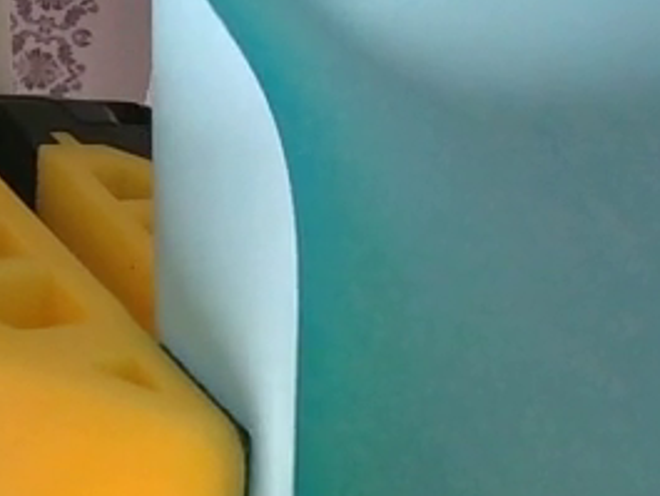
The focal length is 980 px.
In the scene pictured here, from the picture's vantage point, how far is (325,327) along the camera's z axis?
0.397ft

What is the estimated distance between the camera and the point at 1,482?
97 millimetres

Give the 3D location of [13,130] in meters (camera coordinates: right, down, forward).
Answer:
(-0.047, -0.017, 0.143)

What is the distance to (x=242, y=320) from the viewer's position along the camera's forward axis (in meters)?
0.110

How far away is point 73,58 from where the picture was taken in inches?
28.24

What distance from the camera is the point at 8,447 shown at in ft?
0.315

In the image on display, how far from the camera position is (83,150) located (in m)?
0.142

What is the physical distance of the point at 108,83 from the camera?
734 mm

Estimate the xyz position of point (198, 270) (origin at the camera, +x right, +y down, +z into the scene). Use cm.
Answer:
(-1.5, 0.3, 11.3)

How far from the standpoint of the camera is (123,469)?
97 mm

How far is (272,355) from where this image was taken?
108 mm
